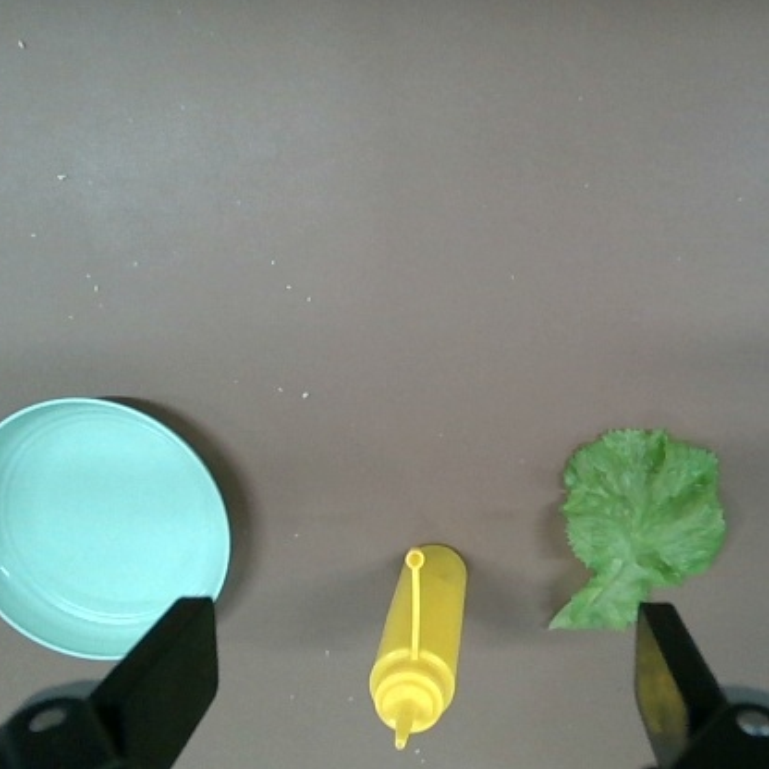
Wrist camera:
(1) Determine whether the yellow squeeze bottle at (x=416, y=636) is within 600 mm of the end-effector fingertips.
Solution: Yes.
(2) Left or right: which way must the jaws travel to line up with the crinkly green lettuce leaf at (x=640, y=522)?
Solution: right
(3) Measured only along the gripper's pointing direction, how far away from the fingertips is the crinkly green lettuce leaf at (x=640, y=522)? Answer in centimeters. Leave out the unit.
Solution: 33.1
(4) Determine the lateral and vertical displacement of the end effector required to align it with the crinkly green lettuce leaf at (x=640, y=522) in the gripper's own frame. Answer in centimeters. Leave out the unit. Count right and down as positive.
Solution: 12.7, 9.5
